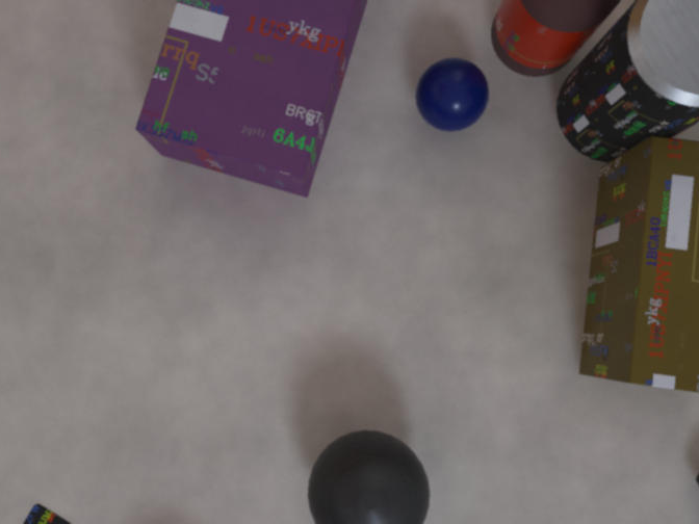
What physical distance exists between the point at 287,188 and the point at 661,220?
0.20 m

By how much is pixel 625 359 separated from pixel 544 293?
82mm

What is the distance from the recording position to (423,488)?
0.40 meters

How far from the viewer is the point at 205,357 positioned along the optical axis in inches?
17.76

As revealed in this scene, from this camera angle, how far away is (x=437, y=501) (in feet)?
1.46

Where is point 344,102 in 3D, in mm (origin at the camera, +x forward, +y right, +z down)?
(467, -3, -99)

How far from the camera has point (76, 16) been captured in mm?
470

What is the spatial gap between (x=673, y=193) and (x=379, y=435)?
0.641 feet

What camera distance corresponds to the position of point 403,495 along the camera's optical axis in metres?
0.39

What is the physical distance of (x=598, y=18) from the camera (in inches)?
15.31

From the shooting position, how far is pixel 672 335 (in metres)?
0.38

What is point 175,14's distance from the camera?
1.330 ft

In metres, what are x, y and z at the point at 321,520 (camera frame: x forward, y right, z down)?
(0.392, -0.015, 0.135)

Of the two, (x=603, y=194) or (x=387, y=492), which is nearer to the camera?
(x=387, y=492)

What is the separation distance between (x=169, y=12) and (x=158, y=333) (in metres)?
0.20
